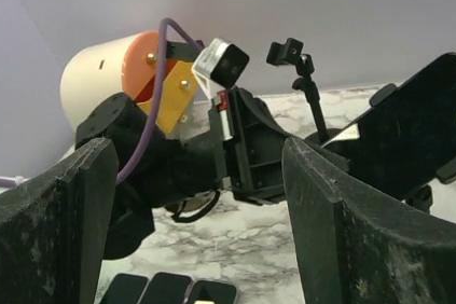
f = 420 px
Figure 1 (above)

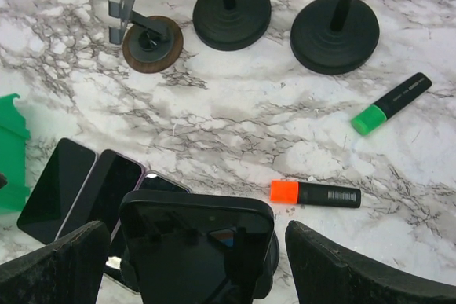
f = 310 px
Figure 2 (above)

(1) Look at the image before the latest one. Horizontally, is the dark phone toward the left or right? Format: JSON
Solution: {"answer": "right"}
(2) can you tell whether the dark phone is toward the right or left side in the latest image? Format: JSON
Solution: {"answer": "left"}
